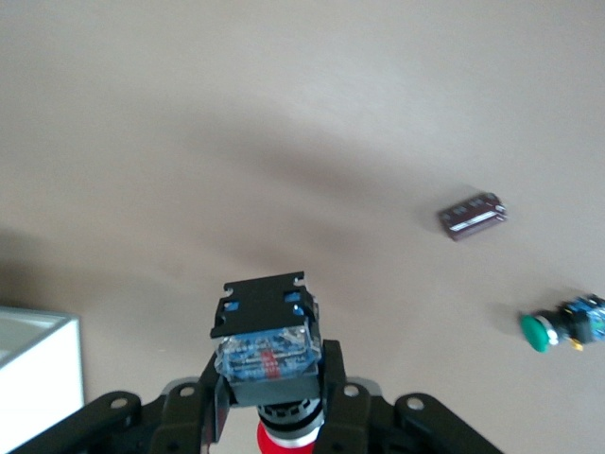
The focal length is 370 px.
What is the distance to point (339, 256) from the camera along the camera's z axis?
38.6 cm

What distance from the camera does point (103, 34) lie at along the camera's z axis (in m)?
0.347

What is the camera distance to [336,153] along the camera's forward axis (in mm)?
357

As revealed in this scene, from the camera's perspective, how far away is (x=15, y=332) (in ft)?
1.406

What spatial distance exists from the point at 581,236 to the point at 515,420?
226 millimetres

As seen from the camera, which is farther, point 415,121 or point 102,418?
point 415,121

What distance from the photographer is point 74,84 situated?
1.190 feet

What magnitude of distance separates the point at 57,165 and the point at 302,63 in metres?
0.281

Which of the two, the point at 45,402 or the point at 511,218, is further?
the point at 45,402

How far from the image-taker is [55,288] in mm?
430

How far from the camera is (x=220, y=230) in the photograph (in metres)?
0.390

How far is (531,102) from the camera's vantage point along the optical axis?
328mm

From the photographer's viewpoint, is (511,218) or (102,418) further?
(511,218)

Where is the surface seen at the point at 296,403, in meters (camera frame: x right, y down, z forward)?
(-0.003, 0.067, 0.140)

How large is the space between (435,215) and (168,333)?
0.330 metres

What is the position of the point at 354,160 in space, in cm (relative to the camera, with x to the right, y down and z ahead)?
(4.8, -6.6, 35.7)

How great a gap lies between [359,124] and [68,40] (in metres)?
0.293

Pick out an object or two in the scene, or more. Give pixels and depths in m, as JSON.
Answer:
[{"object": "green-capped button", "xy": [562, 323], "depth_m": 0.363}, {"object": "small dark block", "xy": [473, 215], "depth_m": 0.339}]
